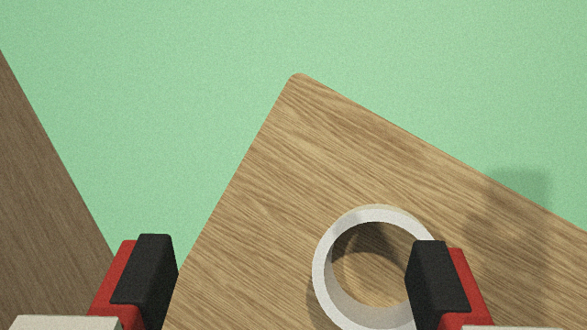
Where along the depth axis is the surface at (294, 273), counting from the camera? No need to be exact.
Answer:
The depth is 0.35 m.
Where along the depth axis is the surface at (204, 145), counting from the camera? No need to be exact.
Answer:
The depth is 0.37 m.
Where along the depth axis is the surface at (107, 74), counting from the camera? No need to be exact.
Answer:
The depth is 0.39 m.
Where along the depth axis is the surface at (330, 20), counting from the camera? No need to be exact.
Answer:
The depth is 0.35 m.
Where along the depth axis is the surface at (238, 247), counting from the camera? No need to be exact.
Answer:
The depth is 0.36 m.
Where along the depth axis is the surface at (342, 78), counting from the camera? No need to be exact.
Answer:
The depth is 0.35 m.
